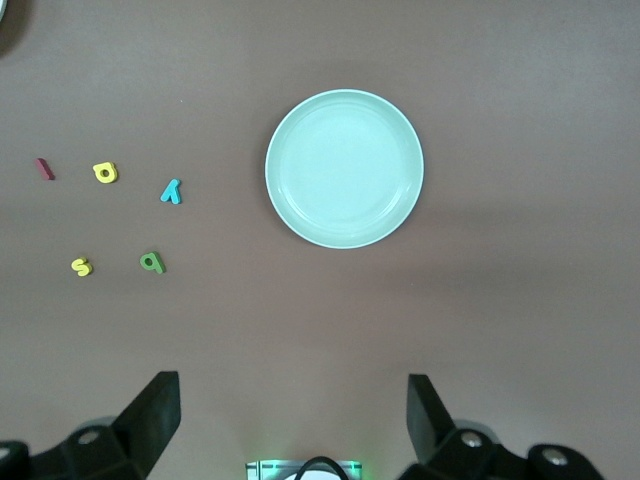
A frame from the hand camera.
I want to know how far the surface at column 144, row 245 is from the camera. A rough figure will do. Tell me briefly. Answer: About 54 cm from the camera.
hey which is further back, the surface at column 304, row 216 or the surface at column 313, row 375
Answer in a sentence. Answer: It would be the surface at column 313, row 375.
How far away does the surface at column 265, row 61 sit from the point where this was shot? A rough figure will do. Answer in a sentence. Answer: The depth is 47 cm.
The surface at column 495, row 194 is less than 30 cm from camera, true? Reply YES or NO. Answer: NO
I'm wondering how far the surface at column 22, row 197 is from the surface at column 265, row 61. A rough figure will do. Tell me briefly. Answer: Approximately 37 cm.
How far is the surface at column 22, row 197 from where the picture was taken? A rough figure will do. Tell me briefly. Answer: Close to 51 cm.
